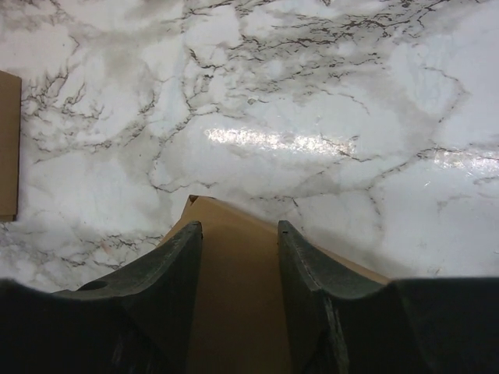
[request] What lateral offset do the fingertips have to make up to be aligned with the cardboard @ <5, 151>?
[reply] Left by 219 mm
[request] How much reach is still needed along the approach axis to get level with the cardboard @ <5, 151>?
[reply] 126 mm
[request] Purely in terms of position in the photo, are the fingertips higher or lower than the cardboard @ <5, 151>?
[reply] Lower
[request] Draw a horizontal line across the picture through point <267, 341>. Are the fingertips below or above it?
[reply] Above
